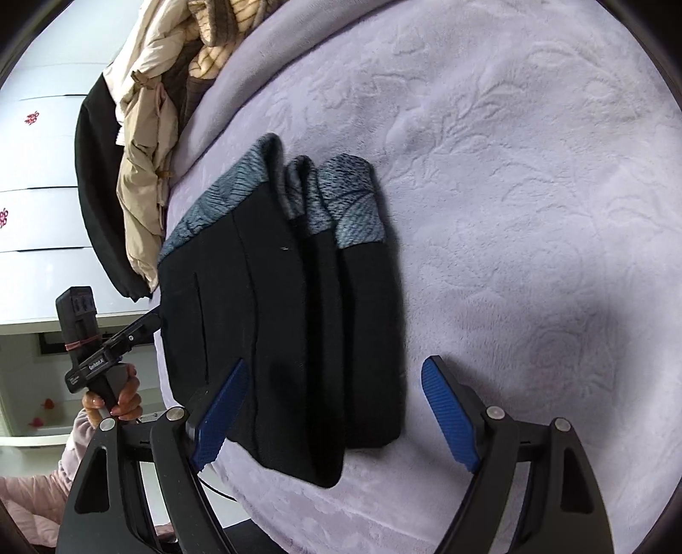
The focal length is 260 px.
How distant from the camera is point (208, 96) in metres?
0.256

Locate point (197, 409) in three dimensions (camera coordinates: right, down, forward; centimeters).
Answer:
(-4.7, 4.0, 7.4)

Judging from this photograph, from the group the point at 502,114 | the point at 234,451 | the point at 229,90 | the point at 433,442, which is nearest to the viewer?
the point at 502,114

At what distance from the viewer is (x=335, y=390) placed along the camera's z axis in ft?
0.401

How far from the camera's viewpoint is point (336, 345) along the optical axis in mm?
123

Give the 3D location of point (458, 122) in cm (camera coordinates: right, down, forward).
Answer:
(6.1, -8.5, 10.2)

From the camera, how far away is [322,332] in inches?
4.94

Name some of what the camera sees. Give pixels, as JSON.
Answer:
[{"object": "pants", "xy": [290, 323]}]

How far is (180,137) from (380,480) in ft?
1.754

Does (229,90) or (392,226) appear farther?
(229,90)

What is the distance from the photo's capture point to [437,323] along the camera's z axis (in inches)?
4.84

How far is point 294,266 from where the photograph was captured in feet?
0.417

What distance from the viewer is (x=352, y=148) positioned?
145mm

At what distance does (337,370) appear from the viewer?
123mm

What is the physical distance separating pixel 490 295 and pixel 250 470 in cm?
30.6

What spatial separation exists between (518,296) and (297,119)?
0.602ft

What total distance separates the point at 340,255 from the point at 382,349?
2.00 inches

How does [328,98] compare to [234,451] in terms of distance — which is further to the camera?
[234,451]
